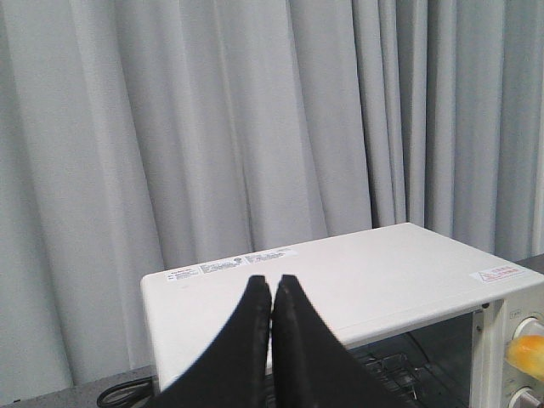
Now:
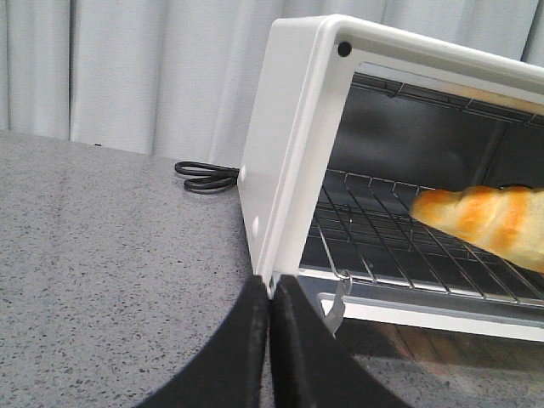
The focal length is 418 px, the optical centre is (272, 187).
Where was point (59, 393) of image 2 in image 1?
out of view
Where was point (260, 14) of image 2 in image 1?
[134, 232]
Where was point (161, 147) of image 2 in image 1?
[81, 371]
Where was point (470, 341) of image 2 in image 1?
out of view
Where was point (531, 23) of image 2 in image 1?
[363, 143]
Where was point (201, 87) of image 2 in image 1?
[101, 305]
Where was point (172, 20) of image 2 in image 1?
[54, 261]
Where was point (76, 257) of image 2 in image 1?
out of view
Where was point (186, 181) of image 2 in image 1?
out of view
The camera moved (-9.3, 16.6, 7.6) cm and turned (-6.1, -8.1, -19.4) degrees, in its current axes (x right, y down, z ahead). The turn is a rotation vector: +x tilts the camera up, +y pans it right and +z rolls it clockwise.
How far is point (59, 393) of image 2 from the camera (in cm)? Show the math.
In image 1: out of view, so can't triangulate
Depth ≈ 21.1 cm
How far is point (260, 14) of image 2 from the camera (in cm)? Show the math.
In image 1: (134, 232)
Lens distortion: small
With the camera's turn undone = (134, 232) rotated by (6.1, 8.1, 19.4) degrees = (197, 150)
Shift in y = 150 - 14 = 136 px
Pixels from centre = 150 - 187 = -37 px
Depth = (focal length · move down - pixels from centre · move ahead) / shift = (418 · 16.6 - (-37) · 7.6) / 136 = (6938.8 - (-281.2)) / 136 = 7220 / 136 = 53.1 cm
